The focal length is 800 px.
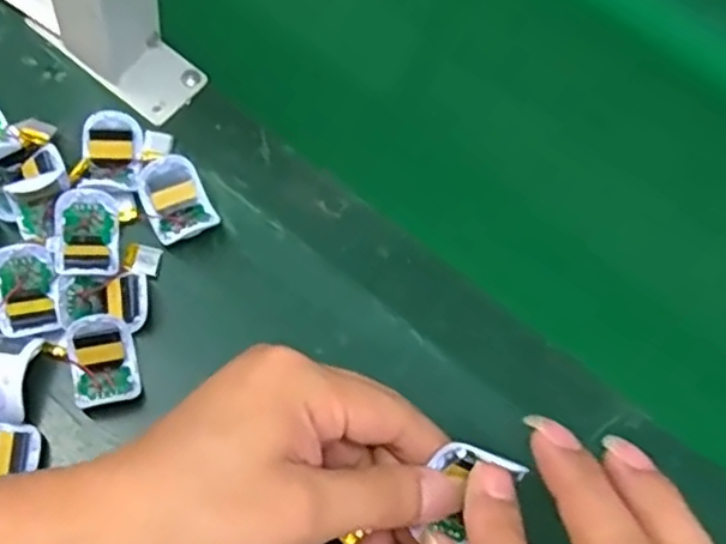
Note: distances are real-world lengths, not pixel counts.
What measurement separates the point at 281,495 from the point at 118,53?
0.25 m

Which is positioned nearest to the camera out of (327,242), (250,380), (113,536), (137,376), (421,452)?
(113,536)

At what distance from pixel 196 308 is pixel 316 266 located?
0.198 ft

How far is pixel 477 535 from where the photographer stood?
269mm

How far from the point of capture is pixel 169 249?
377 millimetres

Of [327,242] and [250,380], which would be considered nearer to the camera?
[250,380]

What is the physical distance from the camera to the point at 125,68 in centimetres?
40.5

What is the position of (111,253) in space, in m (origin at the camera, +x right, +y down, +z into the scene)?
(-0.121, -0.009, 0.369)

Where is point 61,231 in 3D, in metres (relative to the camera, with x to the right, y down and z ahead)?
(-0.143, -0.020, 0.362)

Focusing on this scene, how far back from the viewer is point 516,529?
26.7 cm

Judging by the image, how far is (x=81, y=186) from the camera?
1.195 feet

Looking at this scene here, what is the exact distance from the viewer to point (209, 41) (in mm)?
546

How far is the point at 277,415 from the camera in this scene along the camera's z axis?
0.839 feet

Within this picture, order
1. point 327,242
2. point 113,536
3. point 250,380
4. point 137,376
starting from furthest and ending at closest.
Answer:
point 327,242
point 137,376
point 250,380
point 113,536

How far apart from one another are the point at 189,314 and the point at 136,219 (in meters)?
0.06

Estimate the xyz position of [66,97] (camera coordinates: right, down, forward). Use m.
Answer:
(-0.155, -0.091, 0.403)

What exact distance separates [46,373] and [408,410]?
0.18 metres

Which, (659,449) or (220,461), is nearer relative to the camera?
(220,461)

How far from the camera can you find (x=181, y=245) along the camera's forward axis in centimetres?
37.9

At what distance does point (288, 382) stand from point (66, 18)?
23.1 centimetres

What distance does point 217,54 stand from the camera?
55.9cm

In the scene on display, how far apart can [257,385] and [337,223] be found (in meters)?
0.15

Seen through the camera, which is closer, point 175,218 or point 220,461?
point 220,461
